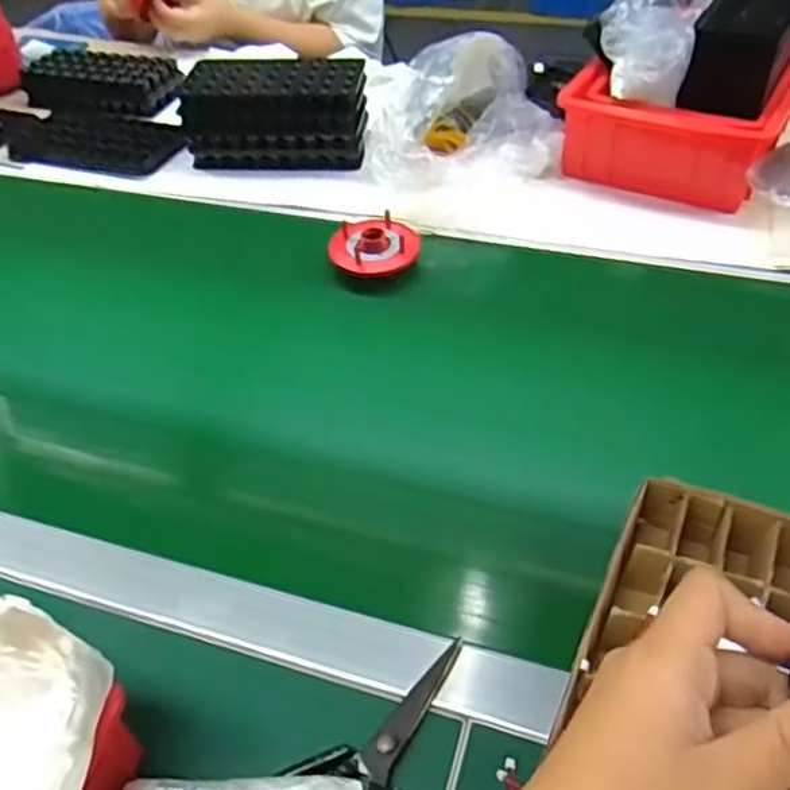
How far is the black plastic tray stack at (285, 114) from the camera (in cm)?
82.8
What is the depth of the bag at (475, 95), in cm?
76.2
